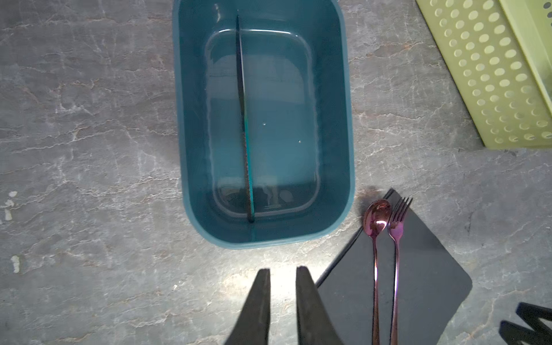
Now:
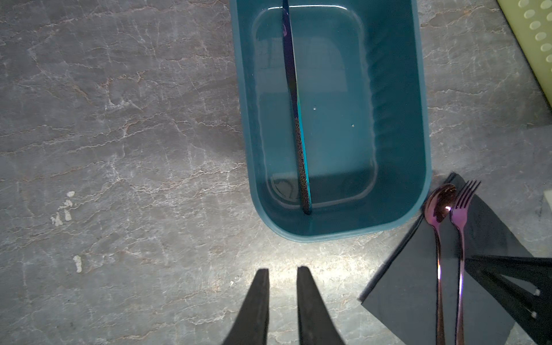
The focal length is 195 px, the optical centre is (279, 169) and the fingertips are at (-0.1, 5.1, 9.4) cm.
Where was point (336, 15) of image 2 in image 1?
[287, 40]
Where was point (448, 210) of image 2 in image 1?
[380, 223]
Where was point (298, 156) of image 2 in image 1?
[244, 168]
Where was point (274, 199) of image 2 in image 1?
[220, 207]
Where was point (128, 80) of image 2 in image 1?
[81, 86]
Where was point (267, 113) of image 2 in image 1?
[217, 126]
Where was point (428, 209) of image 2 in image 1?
[366, 221]
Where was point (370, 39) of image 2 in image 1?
[316, 64]
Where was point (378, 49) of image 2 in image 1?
[321, 74]
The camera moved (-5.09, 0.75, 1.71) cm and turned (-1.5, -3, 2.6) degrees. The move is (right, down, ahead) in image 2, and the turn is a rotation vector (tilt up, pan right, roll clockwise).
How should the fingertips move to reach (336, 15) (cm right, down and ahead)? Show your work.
Match in image 1: (287, 40)
Lens distortion: small
With the camera's turn undone = (287, 40) rotated by (1.5, 3, -2.6) degrees = (291, 32)
Disparity in x = 291 - 336 = -45 px
Pixels from centre = 291 - 279 = 12 px
Depth = (focal length * move right - pixels from centre * move ahead) / disparity = (195 * (-5.09) - 12 * 1.71) / (-45) = (-992.55 - 20.52) / (-45) = -1013.07 / (-45) = 22.5 cm
Right of the camera ~ 6.6 cm
Down from the camera ~ -16.8 cm
From the fingertips = (right, down, depth) - fingertips = (6.6, -16.8, 22.5) - (-0.1, 5.1, 9.4) = (6.7, -21.9, 13.1) cm
Would the fingertips close on that exact spot? no
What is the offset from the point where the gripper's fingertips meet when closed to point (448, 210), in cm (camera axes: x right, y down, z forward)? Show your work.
Match in image 1: (380, 223)
Lens distortion: small
With the camera's turn undone = (380, 223) rotated by (1.5, 3, -2.6) degrees = (395, 214)
Disparity in x = 395 - 448 = -53 px
Pixels from centre = 395 - 279 = 116 px
Depth = (focal length * move right - pixels from centre * move ahead) / disparity = (195 * (-5.09) - 116 * 1.71) / (-53) = (-992.55 - 198.36) / (-53) = -1190.91 / (-53) = 22.5 cm
Right of the camera ~ 19.6 cm
Down from the camera ~ 4.4 cm
From the fingertips = (right, down, depth) - fingertips = (19.6, 4.4, 22.5) - (-0.1, 5.1, 9.4) = (19.7, -0.7, 13.1) cm
Would the fingertips close on that exact spot? no
